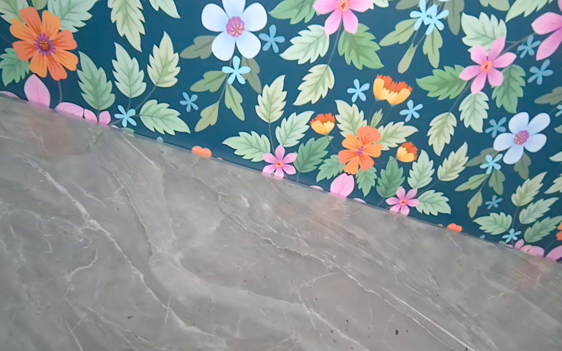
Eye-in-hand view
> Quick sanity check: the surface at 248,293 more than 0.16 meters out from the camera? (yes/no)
Yes
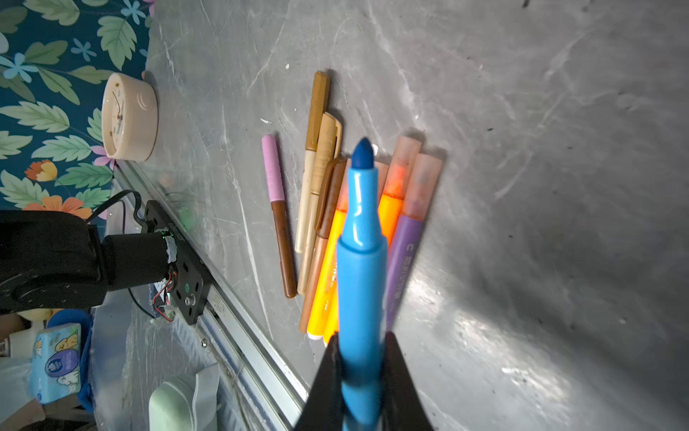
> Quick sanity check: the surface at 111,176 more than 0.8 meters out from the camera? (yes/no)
No
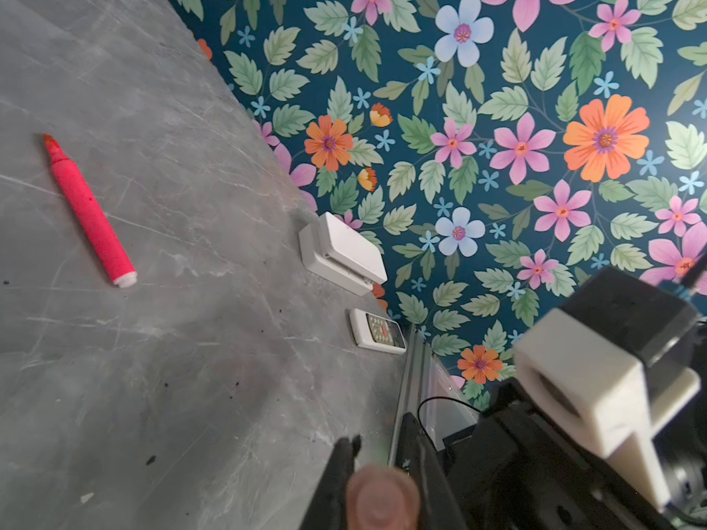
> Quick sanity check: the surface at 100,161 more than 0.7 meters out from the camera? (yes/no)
No
